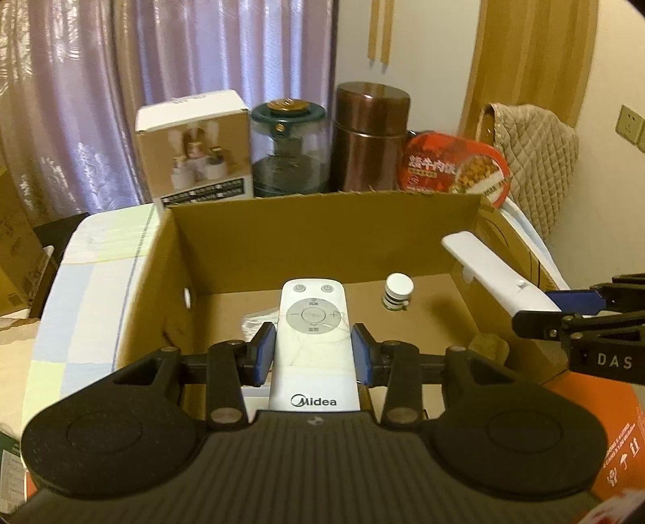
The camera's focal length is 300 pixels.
In a depth map coloured red for near and blue for far, would the white Midea remote be redder than the small white-capped bottle at pixel (397,292)?
Yes
If a lamp at the camera lit two equally pale objects, which would get more light, the white Midea remote or the brown canister?
The white Midea remote
